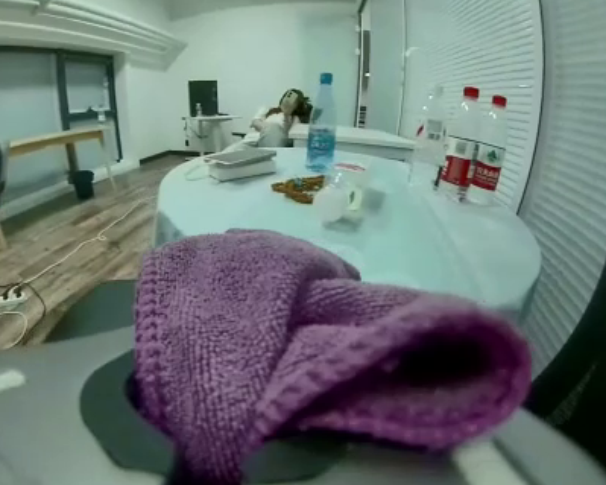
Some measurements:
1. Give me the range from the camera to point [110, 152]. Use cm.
About 256.8 cm.
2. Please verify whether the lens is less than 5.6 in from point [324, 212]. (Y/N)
N
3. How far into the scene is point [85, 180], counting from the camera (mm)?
Estimated at 1693 mm.
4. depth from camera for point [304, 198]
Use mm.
Close to 374 mm.
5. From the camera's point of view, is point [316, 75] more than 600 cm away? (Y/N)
N
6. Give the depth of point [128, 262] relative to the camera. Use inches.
The camera is 46.1 in from point [128, 262].
